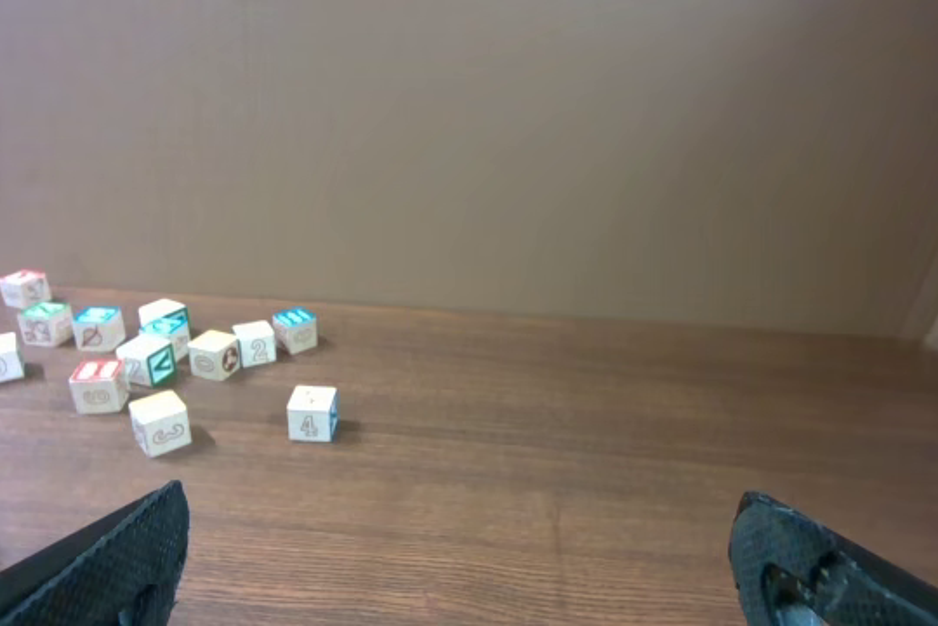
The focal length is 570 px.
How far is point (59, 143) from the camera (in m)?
0.572
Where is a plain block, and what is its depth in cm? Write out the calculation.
Position in the image: (254, 332)
Endpoints: (252, 321), (259, 364)
Size in pixels = sqrt((259 - 252)^2 + (364 - 321)^2) = 44 px
Real size: about 3.9 cm
Depth = focal length * real size / size in pixels = 570 * 3.9 / 44 = 50.5 cm
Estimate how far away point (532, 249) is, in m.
0.614
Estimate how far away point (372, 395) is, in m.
0.472
